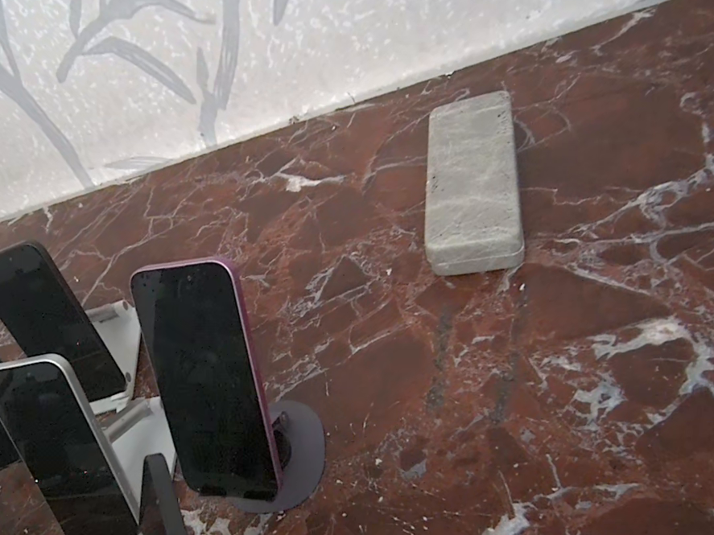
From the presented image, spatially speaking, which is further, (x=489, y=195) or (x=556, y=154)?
(x=556, y=154)

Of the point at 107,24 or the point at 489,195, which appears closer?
the point at 489,195

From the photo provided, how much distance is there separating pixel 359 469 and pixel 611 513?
145 millimetres

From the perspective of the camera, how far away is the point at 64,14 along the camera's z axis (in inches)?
23.50

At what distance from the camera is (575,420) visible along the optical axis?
1.167 feet

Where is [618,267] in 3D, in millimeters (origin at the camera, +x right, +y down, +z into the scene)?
(174, 4, 419)

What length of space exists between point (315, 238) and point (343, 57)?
0.233m

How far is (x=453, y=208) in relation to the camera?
1.464 feet

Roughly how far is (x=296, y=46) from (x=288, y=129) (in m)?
0.083

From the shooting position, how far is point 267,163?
61.7 cm

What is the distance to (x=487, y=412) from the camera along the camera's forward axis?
0.372m

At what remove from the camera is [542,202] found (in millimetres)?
474

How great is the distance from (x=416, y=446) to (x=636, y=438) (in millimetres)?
124

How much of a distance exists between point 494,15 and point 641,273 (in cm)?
33.3

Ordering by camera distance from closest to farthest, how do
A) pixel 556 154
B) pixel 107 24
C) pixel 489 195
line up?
pixel 489 195 → pixel 556 154 → pixel 107 24

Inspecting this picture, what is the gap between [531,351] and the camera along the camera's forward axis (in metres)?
0.392

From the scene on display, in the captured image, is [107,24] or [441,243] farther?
[107,24]

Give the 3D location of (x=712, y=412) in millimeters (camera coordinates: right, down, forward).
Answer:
(195, 79, 342)

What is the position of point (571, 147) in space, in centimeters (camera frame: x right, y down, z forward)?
(16.8, -8.7, 50.3)

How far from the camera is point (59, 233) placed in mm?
666

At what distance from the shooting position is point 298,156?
23.96 inches

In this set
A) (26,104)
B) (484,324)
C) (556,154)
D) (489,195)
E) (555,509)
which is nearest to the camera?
(555,509)

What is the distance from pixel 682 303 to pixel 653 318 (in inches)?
0.74
